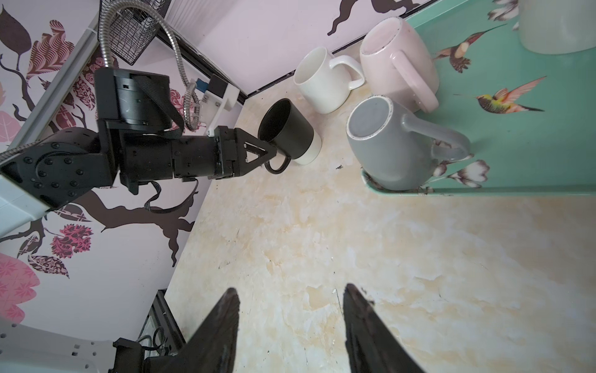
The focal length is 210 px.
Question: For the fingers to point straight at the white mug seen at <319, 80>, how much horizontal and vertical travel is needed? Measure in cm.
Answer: Adjust 5.8 centimeters right and 6.4 centimeters up.

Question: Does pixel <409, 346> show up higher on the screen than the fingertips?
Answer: No.

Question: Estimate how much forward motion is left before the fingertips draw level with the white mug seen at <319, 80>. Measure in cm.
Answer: Something like 34.7 centimeters.

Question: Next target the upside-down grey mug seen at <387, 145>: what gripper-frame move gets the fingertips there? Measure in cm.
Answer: Shift 10.2 centimeters right, 1.9 centimeters up and 14.1 centimeters forward.

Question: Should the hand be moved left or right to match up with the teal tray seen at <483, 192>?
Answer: Looks like right.

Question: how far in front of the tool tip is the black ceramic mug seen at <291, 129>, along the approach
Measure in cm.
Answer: About 29.9 centimeters.

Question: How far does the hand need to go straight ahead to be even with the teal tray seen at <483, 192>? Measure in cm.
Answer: The teal tray seen at <483, 192> is 11.1 centimeters ahead.

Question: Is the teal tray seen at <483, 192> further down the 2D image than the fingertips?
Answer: No.

